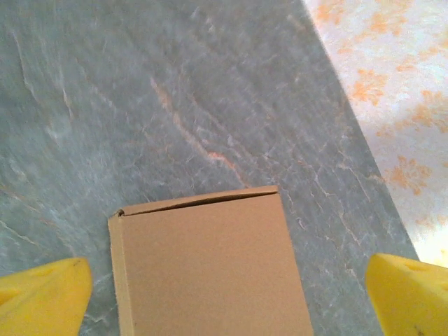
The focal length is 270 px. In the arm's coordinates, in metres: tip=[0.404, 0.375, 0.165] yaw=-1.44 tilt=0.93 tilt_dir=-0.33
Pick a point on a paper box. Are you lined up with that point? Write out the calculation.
Paper box: pixel (211, 274)
Where the gripper would land if lowered straight down: (149, 267)
Gap right in the image ~ 0.042 m
Gap up in the image ~ -0.003 m
Image right, in the arm's axes = (cos(yaw), sin(yaw)) = (cos(-1.44), sin(-1.44)) = (0.130, -0.991)
Image up, in the arm's axes = (-sin(yaw), cos(yaw)) = (0.991, 0.130)
Move = gap right * image right + gap up * image up = 0.042 * (0.130, -0.991) + (-0.003) * (0.991, 0.130) = (0.002, -0.042) m
New position = tip + move = (0.404, 0.375) + (0.002, -0.042) = (0.406, 0.333) m
Distance to move = sqrt(0.002**2 + (-0.042)**2) = 0.042 m
Lined up (within 0.02 m)? 0.042 >= 0.02, so no
